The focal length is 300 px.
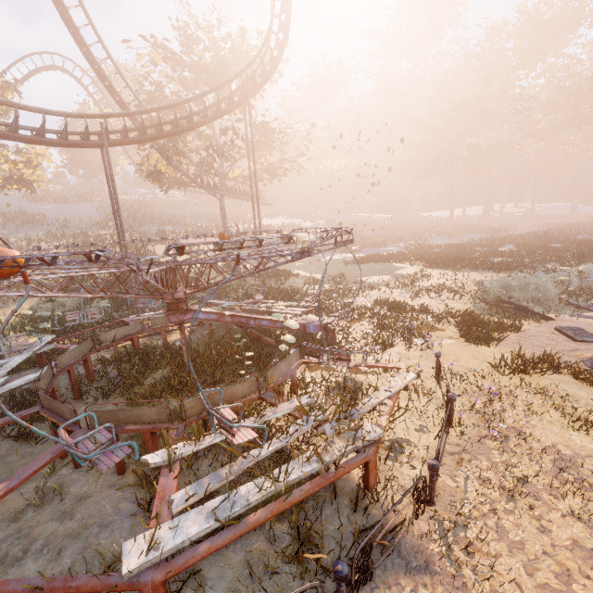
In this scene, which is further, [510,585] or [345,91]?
[345,91]

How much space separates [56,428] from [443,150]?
58.0 meters

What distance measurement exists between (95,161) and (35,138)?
5184 centimetres

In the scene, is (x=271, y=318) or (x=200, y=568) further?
(x=271, y=318)

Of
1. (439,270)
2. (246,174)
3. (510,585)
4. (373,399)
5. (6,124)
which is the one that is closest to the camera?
(510,585)

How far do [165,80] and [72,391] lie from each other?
27.0 metres

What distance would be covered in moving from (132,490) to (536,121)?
70077mm

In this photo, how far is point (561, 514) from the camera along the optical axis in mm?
4121

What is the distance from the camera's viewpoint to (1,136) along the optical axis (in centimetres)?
1211

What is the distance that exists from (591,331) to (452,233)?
36.7 meters

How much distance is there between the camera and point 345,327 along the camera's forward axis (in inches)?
477

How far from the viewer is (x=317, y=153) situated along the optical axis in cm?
5519

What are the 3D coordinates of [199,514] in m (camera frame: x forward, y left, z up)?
(3.69, 1.20, -2.71)

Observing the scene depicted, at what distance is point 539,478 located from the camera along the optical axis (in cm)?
470

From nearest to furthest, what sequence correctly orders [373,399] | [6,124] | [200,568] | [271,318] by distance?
[200,568], [373,399], [271,318], [6,124]

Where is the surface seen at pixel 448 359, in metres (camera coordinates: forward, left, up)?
(8.81, -4.53, -1.89)

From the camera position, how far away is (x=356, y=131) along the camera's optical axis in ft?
173

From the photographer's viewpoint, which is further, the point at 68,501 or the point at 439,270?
the point at 439,270

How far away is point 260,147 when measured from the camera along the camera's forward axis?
88.9 feet

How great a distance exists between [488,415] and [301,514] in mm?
4275

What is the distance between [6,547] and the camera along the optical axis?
14.5 feet

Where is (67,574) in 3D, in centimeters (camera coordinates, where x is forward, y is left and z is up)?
(392, 303, -367)

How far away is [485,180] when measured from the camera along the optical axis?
7650 cm
